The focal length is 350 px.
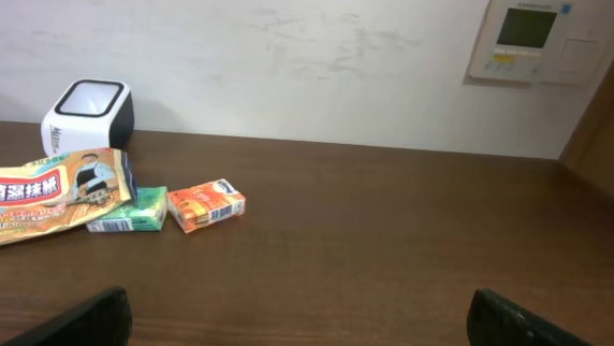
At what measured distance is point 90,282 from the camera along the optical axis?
30.1 centimetres

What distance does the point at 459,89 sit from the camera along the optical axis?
63.5cm

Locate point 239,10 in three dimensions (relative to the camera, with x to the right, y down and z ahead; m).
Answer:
(-0.104, -0.252, 0.538)

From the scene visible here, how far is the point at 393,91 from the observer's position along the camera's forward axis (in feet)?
2.05

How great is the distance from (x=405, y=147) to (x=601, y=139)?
35.8 centimetres

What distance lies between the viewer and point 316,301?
1.032 ft

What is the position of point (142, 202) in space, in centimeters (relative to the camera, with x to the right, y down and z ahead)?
(-17.7, 3.2, 36.9)

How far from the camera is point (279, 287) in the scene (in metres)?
0.32

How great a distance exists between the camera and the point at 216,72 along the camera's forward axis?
1.901 feet

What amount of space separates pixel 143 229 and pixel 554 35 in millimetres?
708

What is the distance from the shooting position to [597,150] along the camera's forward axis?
66.1 centimetres

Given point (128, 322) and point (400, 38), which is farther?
point (400, 38)

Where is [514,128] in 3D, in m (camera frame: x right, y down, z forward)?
(0.402, -0.086, 0.683)

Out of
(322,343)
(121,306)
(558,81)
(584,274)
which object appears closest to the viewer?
(121,306)

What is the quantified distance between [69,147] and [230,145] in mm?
234

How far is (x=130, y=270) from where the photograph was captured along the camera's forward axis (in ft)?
1.05

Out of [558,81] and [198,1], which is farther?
[558,81]

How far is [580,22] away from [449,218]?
43.6 cm

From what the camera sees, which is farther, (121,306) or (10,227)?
(10,227)

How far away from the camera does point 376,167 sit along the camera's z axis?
1.913 ft

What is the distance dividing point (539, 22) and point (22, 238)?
779 millimetres

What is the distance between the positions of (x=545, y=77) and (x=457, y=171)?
0.797ft

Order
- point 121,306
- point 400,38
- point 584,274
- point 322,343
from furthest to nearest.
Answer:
point 400,38 > point 584,274 > point 322,343 > point 121,306
